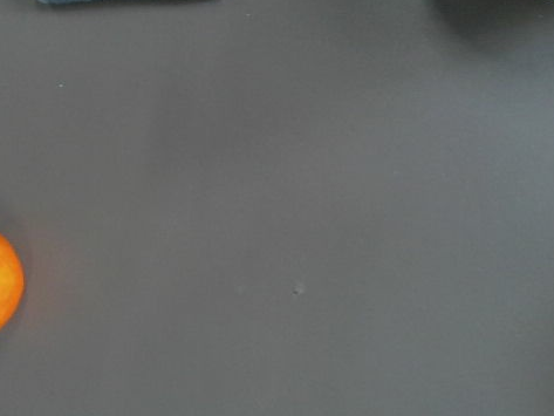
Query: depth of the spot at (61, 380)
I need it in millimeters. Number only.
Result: 332
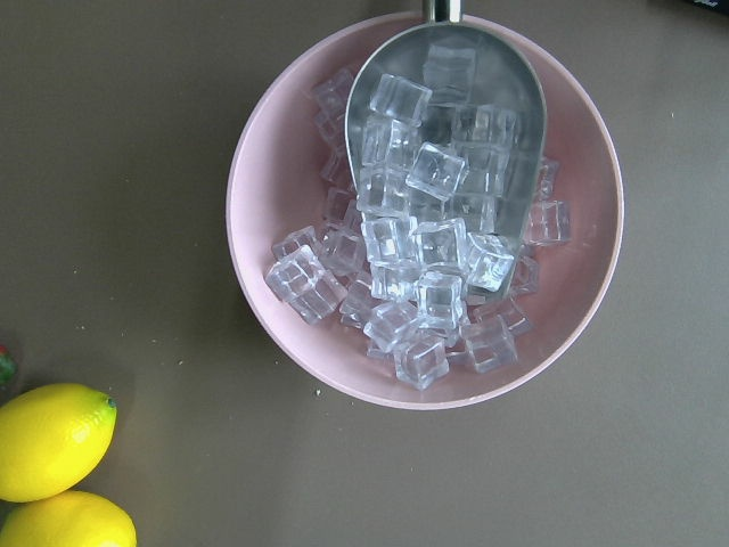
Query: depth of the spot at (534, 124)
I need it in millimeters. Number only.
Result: 258
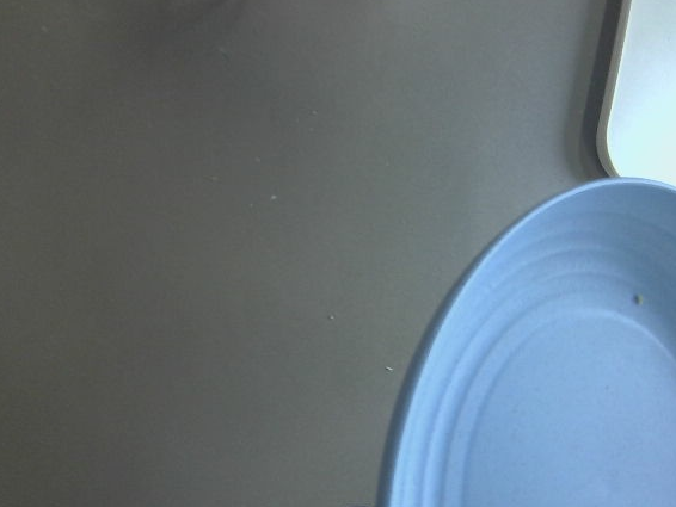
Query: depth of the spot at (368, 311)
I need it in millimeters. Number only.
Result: 318
